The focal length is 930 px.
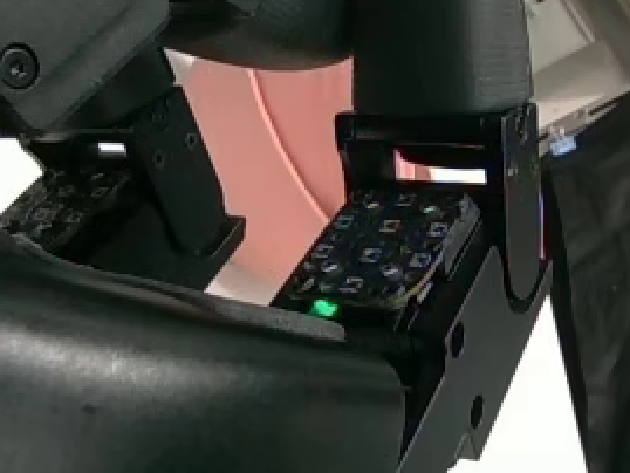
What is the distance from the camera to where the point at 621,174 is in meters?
0.98

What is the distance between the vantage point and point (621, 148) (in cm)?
99.4

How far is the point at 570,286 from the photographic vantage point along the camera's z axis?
929mm

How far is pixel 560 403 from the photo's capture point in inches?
23.39

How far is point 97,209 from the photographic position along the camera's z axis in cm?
12.6
